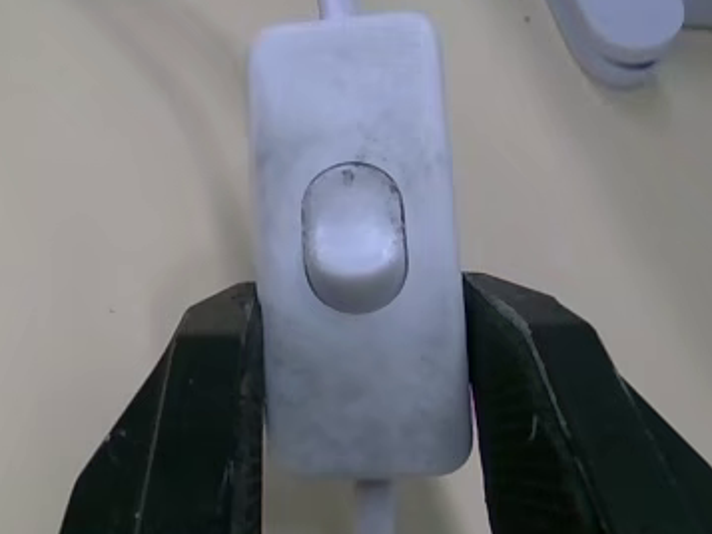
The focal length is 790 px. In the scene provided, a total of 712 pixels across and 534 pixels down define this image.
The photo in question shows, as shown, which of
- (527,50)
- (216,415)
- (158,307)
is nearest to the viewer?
(216,415)

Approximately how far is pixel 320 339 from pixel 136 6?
103mm

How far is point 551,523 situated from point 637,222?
0.119 metres

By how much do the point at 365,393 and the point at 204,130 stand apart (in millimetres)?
83

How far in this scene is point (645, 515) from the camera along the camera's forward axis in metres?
0.064

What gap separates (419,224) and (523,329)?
19mm

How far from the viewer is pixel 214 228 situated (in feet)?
0.482

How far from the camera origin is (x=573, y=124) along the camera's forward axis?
18.1 cm

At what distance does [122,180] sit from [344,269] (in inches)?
2.90

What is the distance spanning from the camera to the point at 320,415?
0.297 ft

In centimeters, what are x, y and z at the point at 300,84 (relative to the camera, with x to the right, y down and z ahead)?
(-0.7, -2.2, 9.3)

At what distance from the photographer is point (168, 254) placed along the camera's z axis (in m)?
0.142

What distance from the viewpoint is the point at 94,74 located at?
0.151m

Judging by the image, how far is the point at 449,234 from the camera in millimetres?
91

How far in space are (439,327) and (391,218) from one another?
0.013 m

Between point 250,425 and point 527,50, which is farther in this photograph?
point 527,50

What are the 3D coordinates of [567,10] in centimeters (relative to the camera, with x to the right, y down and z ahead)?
(4.9, -6.0, 18.6)

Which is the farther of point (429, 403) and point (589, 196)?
point (589, 196)

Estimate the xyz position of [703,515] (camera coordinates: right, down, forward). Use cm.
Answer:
(2.7, 1.9, 6.5)

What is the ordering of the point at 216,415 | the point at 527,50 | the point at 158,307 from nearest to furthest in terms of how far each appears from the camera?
the point at 216,415
the point at 158,307
the point at 527,50

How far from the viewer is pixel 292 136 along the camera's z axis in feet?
0.301

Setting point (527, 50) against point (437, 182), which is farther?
point (527, 50)

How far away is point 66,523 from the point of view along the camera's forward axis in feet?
0.206
